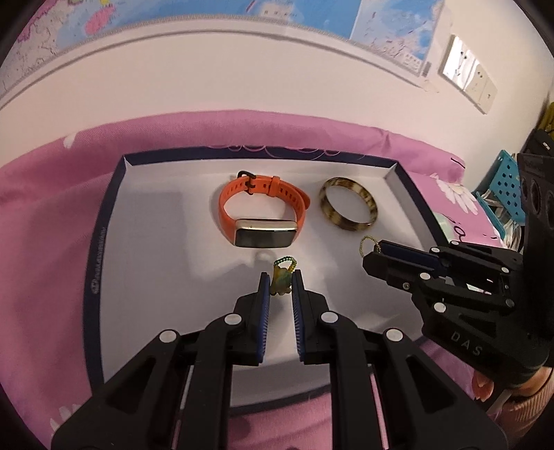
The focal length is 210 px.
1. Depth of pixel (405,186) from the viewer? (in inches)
8.6 inches.
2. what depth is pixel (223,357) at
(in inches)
2.3 inches.
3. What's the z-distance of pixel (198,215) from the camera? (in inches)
6.2 inches.
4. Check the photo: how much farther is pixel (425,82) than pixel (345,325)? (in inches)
5.8 inches.
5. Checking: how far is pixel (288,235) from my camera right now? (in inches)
5.7 inches.
